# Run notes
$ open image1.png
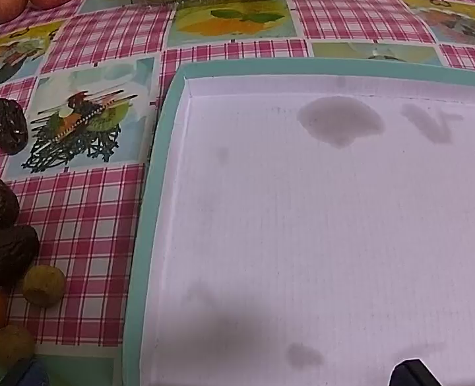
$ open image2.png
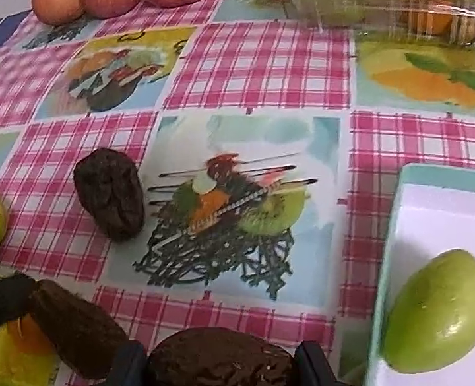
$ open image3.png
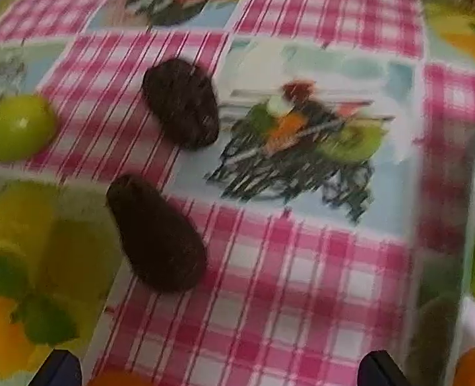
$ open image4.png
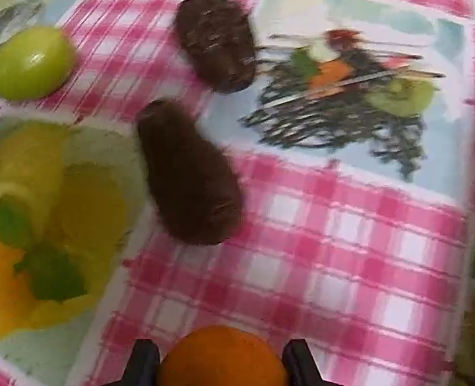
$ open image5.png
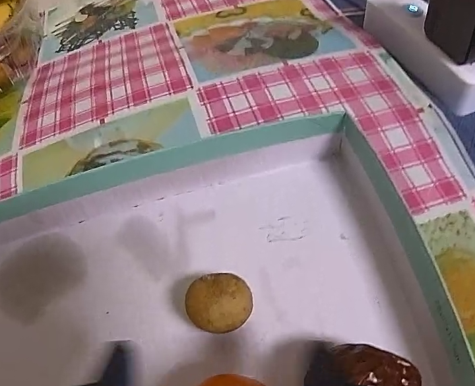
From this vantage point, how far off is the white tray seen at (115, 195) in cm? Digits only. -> 19.9
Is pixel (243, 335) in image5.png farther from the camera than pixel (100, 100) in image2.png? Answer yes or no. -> no
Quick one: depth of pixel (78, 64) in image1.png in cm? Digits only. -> 33.8
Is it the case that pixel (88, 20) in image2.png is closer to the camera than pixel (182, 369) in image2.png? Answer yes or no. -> no
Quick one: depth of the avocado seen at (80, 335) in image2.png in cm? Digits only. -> 14.4
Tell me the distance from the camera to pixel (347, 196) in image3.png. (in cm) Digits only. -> 18.3
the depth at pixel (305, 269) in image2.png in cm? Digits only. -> 18.3
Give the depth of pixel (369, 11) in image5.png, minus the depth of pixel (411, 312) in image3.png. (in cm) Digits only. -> 12.6
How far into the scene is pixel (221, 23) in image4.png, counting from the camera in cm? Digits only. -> 17.2
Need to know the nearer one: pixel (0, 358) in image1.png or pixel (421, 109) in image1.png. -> pixel (0, 358) in image1.png
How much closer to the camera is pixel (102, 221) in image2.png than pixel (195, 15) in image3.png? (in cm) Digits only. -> 6.5
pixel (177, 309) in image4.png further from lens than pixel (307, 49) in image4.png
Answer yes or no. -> no
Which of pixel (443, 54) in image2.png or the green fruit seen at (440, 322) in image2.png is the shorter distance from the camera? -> green fruit seen at (440, 322) in image2.png
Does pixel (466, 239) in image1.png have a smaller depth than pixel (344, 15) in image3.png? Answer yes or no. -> yes
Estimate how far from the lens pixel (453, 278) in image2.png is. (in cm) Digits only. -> 12.8
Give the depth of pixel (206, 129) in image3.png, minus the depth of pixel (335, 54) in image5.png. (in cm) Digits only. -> -6.1
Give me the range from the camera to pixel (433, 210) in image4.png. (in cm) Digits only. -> 14.7
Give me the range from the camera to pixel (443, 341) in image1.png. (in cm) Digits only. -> 18.0
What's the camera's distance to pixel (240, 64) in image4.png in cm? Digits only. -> 17.1
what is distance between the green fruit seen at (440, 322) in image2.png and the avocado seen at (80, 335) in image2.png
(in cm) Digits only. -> 13.6
